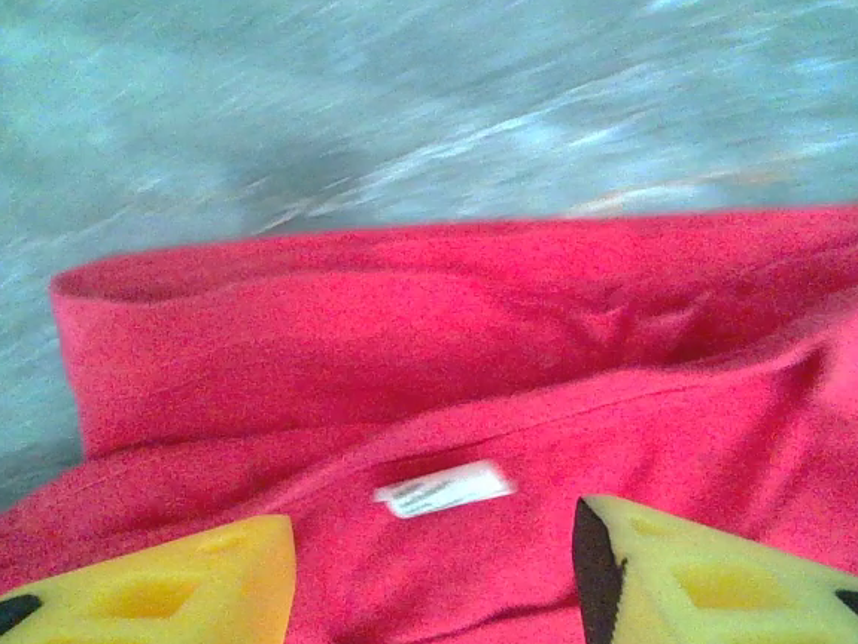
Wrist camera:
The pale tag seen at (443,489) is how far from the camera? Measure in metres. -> The depth is 0.147 m.
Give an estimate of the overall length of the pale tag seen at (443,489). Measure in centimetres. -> 3.1 cm, roughly.
